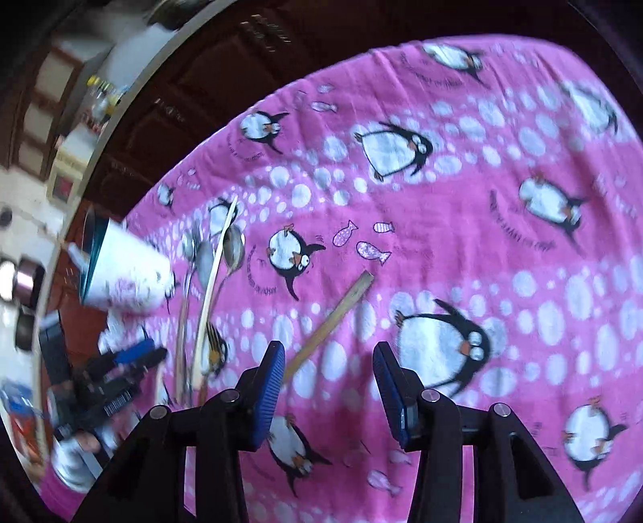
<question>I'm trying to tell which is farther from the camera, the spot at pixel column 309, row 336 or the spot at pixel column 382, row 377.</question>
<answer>The spot at pixel column 309, row 336</answer>
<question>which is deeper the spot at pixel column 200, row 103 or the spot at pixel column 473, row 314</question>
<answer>The spot at pixel column 200, row 103</answer>
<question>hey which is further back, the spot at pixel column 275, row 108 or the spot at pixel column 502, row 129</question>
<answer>The spot at pixel column 275, row 108</answer>
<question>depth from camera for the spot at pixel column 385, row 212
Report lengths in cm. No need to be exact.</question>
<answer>16 centimetres</answer>
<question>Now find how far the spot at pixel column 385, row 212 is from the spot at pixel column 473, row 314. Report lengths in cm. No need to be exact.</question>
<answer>9 centimetres</answer>
